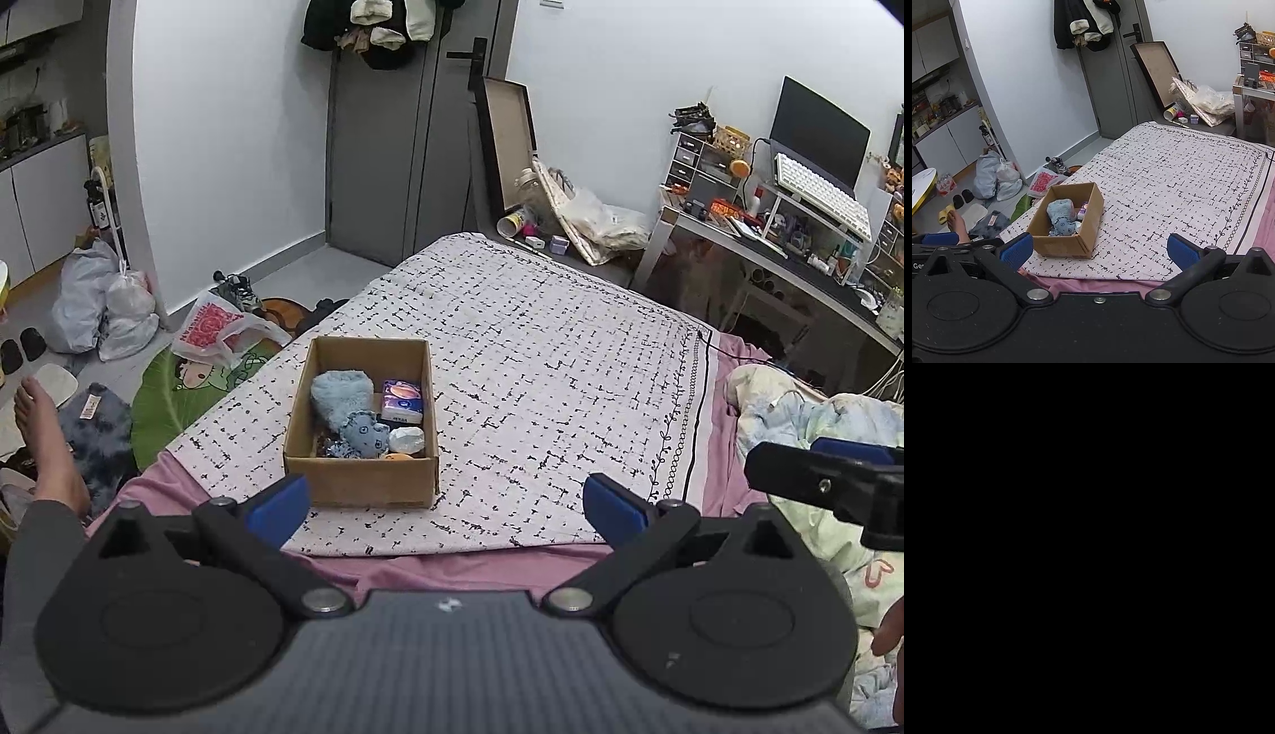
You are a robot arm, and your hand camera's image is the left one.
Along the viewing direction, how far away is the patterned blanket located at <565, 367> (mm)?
673
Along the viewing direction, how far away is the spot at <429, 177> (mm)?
1535
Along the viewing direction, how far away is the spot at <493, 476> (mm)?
502
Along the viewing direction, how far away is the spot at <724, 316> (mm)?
1108
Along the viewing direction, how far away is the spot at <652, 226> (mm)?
1068
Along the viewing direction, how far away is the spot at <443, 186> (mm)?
1538
